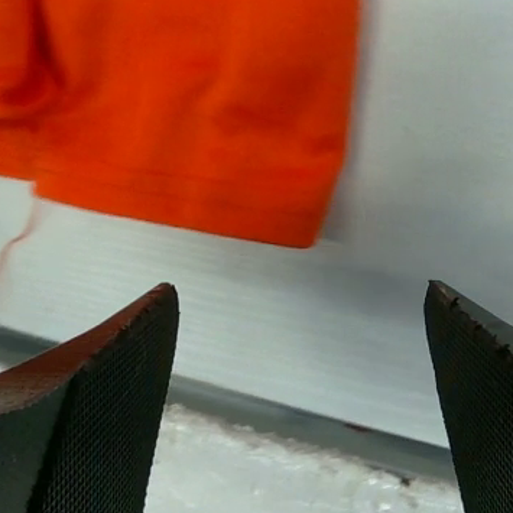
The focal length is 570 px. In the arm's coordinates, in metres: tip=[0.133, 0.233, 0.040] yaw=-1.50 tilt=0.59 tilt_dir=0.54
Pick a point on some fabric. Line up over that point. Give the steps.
Fabric: at (124, 36)
Going straight down, the gripper lands at: (331, 245)
Error right in the image ≈ -0.056 m
Error up in the image ≈ 0.062 m
Image right, in the arm's axes = (cos(yaw), sin(yaw)) = (cos(-1.50), sin(-1.50)) = (0.071, -0.997)
Image up, in the arm's axes = (-sin(yaw), cos(yaw)) = (0.997, 0.071)
Move = error right × image right + error up × image up = -0.056 × (0.071, -0.997) + 0.062 × (0.997, 0.071) = (0.058, 0.060) m
Target = tip + move = (0.133, 0.233) + (0.058, 0.060) = (0.191, 0.293) m
Distance to move = √(0.058² + 0.060²) = 0.083 m
Lined up before the move (within 0.02 m)? 0.083 ≥ 0.02, so no
